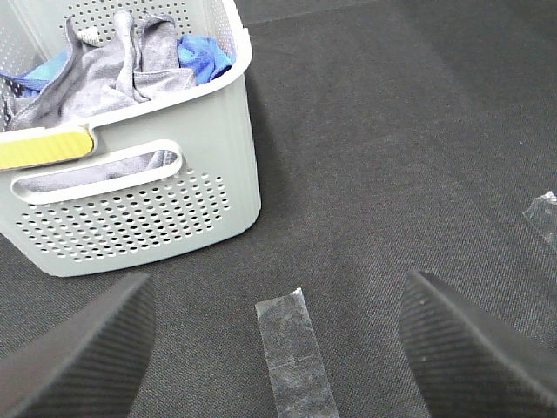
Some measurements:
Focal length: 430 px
Measured along the approach axis, the fingertips are short of the bright blue cloth located at [199, 54] by 0.420 meters.
Measured along the approach axis, the fingertips are short of the yellow grip located at [43, 150] by 0.169 meters.
Measured along the approach axis, the fingertips are short of the grey perforated basket located at [147, 218] by 0.231 meters.
Compared with the jaws, the grey perforated basket located at [147, 218] is off to the left.
The gripper's vertical error to the bright blue cloth located at [199, 54], expressed in its own frame, is 0.042 meters up.
In this image, the bright blue cloth located at [199, 54] sits on the gripper's left.
